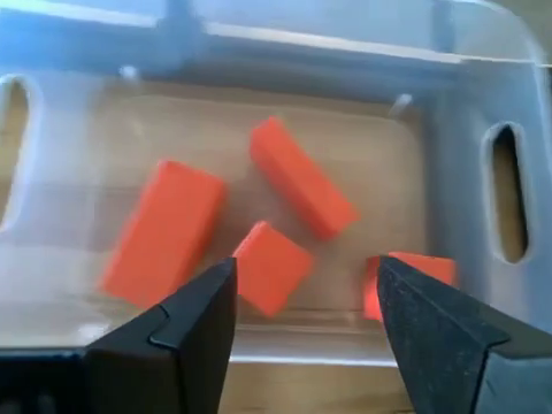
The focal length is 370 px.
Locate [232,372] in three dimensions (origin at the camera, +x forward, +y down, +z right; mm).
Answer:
(179, 80, -21)

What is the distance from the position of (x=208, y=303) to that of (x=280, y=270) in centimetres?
8.7

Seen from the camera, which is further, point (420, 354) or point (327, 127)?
point (327, 127)

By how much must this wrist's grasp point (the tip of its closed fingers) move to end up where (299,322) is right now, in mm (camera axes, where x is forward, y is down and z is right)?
(80, 40, 1)

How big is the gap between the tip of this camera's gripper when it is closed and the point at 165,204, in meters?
0.08

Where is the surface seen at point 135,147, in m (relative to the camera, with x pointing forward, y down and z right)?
(0.201, -0.032, -0.076)

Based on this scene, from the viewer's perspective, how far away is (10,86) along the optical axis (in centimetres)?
20.4

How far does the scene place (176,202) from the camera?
6.38 inches

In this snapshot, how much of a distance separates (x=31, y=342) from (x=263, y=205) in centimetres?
12.9

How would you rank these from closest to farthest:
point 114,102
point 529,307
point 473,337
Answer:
point 473,337, point 529,307, point 114,102

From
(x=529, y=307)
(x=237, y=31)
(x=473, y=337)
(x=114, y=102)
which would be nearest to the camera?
(x=473, y=337)

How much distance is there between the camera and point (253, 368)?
181 mm

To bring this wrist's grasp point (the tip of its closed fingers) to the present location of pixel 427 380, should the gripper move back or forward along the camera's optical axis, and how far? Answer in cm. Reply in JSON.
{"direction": "back", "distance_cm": 3.1}

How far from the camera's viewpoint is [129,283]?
15.2 cm

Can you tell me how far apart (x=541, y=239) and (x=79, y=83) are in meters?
0.23

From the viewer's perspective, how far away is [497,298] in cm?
16.5

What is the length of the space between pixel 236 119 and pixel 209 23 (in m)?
0.05

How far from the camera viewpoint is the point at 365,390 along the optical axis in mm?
183

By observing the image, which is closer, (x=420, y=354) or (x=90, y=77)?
(x=420, y=354)

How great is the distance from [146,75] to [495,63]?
169 millimetres

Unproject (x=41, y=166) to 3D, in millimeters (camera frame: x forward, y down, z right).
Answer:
(195, -21, -123)

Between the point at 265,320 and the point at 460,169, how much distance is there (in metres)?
0.13

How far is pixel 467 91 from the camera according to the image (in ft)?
0.62

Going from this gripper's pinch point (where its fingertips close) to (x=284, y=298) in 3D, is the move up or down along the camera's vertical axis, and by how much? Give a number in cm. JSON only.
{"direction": "down", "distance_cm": 2.0}

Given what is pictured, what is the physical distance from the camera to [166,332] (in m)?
0.06

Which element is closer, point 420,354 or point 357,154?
point 420,354

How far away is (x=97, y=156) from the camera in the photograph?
0.651ft
